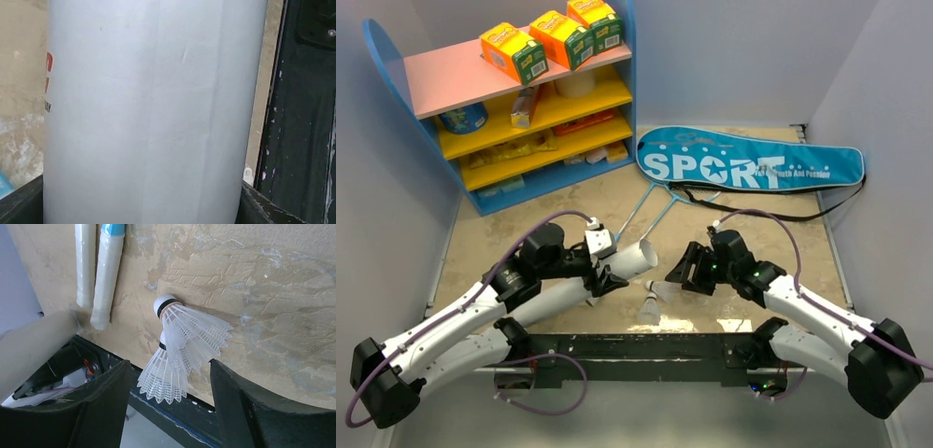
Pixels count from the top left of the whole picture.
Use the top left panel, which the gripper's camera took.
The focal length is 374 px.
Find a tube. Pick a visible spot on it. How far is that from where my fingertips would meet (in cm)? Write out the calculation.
Where the fingertips would meet: at (141, 183), depth ~ 14.8 cm
Tube: at (156, 110), depth ~ 8.5 cm
Forward = object depth - fingertip depth = 8.5 - 14.8 = -6.3 cm
Right of the fingertips ~ 0.7 cm
Down from the fingertips ~ -2.7 cm
Straight-line distance = sqrt(forward**2 + right**2 + down**2) = sqrt((-6.3)**2 + 0.7**2 + (-2.7)**2) = 6.9 cm
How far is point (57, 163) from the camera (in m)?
0.10
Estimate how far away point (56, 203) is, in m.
0.10
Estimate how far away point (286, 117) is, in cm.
37.0
